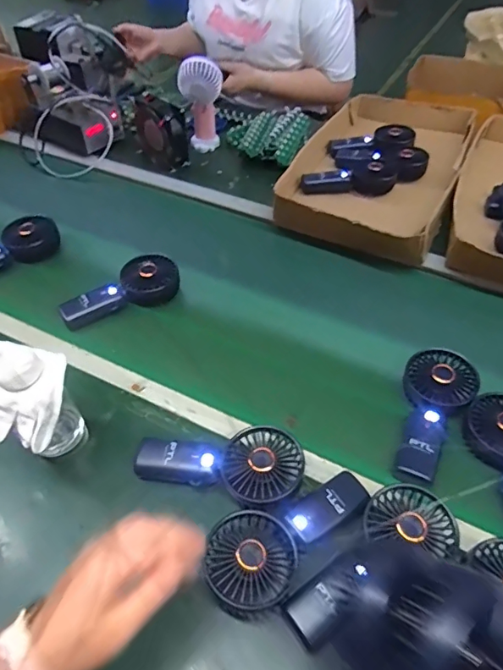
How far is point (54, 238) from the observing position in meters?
0.782

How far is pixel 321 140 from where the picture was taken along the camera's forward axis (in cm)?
101.1

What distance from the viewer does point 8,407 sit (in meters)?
0.470

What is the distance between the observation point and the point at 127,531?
0.358 metres

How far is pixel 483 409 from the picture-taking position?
561mm

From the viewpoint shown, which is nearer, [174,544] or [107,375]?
[174,544]

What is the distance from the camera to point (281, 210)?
0.840 meters

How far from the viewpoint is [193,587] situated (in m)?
0.503

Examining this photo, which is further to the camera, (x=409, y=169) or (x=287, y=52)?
(x=287, y=52)

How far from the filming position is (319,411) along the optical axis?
2.010 ft

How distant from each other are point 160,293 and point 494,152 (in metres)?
0.779

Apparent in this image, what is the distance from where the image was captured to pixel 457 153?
36.68 inches

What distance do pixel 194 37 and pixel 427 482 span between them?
1.262 metres

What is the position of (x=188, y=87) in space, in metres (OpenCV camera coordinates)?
(-0.124, -0.487, 0.946)

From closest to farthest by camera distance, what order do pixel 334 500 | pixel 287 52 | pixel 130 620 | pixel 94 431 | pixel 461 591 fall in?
pixel 461 591 → pixel 130 620 → pixel 334 500 → pixel 94 431 → pixel 287 52

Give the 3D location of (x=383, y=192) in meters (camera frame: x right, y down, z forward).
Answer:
(0.250, -0.271, 0.914)

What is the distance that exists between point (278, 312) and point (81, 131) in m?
0.597

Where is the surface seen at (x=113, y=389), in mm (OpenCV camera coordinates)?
(-174, 69, 608)

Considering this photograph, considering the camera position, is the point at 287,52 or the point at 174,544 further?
the point at 287,52

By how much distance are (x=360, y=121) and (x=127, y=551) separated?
1068 mm

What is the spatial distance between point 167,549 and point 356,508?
0.688ft

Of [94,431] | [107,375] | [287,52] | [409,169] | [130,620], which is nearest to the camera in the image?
[130,620]

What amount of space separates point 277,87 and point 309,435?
0.967 m
